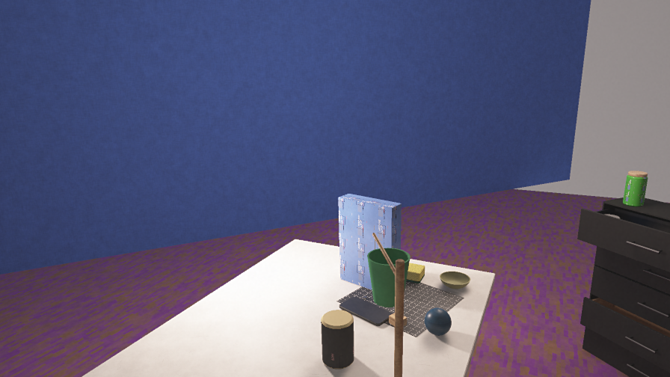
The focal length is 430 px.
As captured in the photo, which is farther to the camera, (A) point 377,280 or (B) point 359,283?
(B) point 359,283

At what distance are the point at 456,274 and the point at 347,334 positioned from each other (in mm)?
549

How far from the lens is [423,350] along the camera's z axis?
3.324 ft

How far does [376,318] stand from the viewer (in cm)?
113.5

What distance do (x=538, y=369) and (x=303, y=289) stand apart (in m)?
1.440

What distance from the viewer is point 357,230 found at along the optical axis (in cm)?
128.7

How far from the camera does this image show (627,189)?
6.358ft

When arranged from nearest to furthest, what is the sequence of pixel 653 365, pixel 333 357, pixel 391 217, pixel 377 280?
pixel 377 280 → pixel 333 357 → pixel 391 217 → pixel 653 365

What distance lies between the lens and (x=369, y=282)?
1.302 metres

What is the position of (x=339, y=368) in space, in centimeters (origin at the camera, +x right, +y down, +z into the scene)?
(1.1, 40.1, 95.0)

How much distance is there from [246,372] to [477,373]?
149.7 centimetres

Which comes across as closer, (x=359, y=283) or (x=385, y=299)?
(x=385, y=299)

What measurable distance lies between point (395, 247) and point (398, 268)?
1.642 feet

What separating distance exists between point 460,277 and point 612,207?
1192mm

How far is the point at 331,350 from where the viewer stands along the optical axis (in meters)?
0.941

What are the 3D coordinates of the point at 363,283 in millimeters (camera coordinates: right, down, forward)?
(87, 293, 1319)

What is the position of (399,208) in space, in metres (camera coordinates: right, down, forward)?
(0.186, 0.057, 1.226)

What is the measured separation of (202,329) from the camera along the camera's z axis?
1120 millimetres

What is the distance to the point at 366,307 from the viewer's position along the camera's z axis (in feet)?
3.909

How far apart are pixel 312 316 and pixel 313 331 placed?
7.1cm

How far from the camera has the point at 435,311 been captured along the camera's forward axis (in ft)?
3.467

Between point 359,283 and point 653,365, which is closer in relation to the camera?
point 359,283

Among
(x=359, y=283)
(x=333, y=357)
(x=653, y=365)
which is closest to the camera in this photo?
(x=333, y=357)
